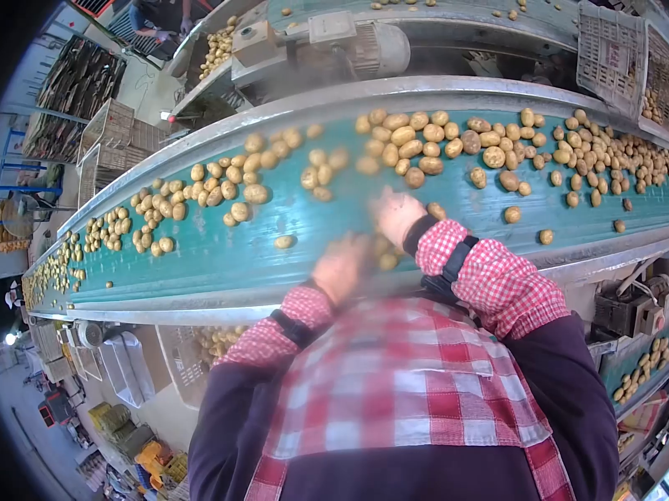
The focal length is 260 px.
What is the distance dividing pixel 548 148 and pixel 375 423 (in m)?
0.671

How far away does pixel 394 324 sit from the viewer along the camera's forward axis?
10.83 inches

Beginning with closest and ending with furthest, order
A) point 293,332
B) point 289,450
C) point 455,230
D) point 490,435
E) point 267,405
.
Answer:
point 490,435, point 289,450, point 267,405, point 455,230, point 293,332

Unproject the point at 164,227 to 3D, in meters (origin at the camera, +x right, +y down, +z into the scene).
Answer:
(-0.503, -0.070, 0.639)

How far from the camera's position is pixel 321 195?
526 mm

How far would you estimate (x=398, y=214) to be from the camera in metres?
0.402

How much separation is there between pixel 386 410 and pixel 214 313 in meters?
0.510

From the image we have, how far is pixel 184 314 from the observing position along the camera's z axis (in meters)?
0.580

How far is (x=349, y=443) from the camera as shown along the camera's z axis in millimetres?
152

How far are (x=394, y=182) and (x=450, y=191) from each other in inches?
5.08

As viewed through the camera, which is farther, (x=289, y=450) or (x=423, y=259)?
(x=423, y=259)

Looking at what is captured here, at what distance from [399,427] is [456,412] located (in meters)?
0.045

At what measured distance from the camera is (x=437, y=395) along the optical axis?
6.63 inches

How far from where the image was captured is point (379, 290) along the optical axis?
21.03 inches

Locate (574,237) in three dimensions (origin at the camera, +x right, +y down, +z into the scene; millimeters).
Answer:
(598, -40, 436)

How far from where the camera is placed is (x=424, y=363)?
7.79 inches

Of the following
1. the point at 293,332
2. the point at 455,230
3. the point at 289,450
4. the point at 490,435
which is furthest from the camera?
the point at 293,332

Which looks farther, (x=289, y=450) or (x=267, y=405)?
(x=267, y=405)

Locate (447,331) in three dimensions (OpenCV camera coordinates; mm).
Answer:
(114, 83, 236)

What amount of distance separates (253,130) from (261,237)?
0.257 meters

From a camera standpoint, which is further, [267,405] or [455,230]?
[455,230]

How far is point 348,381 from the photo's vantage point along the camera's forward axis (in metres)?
0.202

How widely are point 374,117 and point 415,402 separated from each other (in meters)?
0.510
